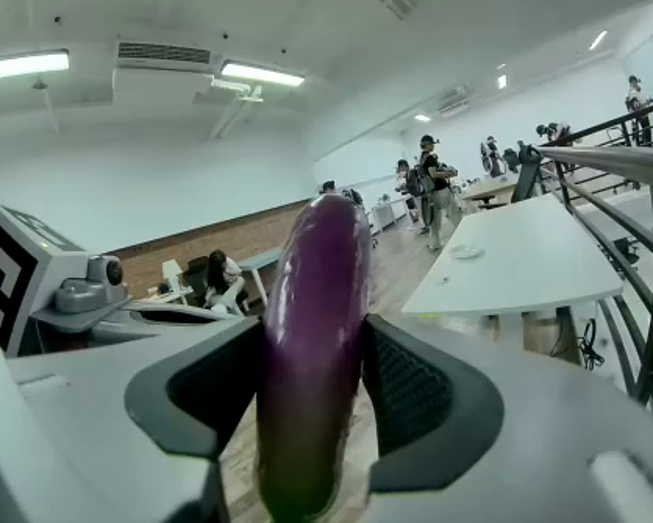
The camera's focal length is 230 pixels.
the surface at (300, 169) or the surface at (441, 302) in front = surface at (441, 302)
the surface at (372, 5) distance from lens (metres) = 1.9
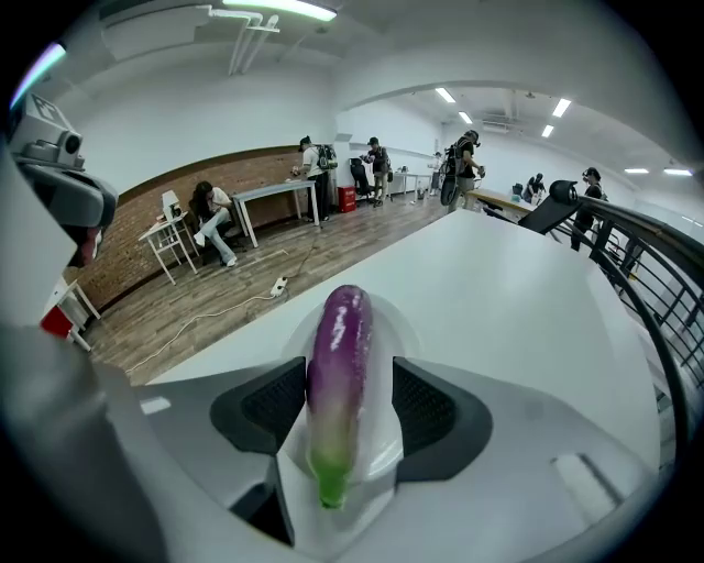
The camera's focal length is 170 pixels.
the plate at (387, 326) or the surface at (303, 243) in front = plate at (387, 326)
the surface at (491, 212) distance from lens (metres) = 0.8
